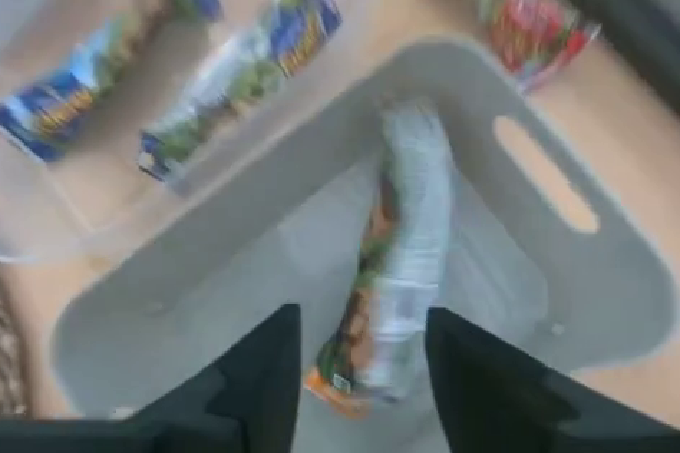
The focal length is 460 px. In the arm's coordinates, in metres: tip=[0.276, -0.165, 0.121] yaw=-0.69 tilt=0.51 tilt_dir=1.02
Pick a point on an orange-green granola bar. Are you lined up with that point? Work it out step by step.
Orange-green granola bar: at (395, 245)
Going straight down, the gripper lands at: (364, 329)
Error right in the image ≈ 0.015 m
Error up in the image ≈ 0.038 m
Image right, in the arm's axes = (cos(yaw), sin(yaw)) = (cos(-0.69), sin(-0.69)) = (0.771, -0.637)
Image up, in the arm's axes = (-sin(yaw), cos(yaw)) = (0.637, 0.771)
Move = error right · image right + error up · image up = 0.015 · (0.771, -0.637) + 0.038 · (0.637, 0.771) = (0.036, 0.020) m
Target = tip + move = (0.276, -0.165) + (0.036, 0.020) = (0.312, -0.145) m
Distance to move = √(0.036² + 0.020²) = 0.041 m
Lined up (within 0.02 m)? 0.041 ≥ 0.02, so no
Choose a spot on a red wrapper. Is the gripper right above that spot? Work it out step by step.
Red wrapper: at (531, 29)
Going straight down, the gripper lands at: (364, 329)
Error right in the image ≈ 0.083 m
Error up in the image ≈ 0.143 m
Image right, in the arm's axes = (cos(yaw), sin(yaw)) = (cos(-0.69), sin(-0.69)) = (0.771, -0.637)
Image up, in the arm's axes = (-sin(yaw), cos(yaw)) = (0.637, 0.771)
Move = error right · image right + error up · image up = 0.083 · (0.771, -0.637) + 0.143 · (0.637, 0.771) = (0.155, 0.057) m
Target = tip + move = (0.276, -0.165) + (0.155, 0.057) = (0.431, -0.108) m
Distance to move = √(0.155² + 0.057²) = 0.165 m
Lined up (within 0.02 m)? 0.165 ≥ 0.02, so no
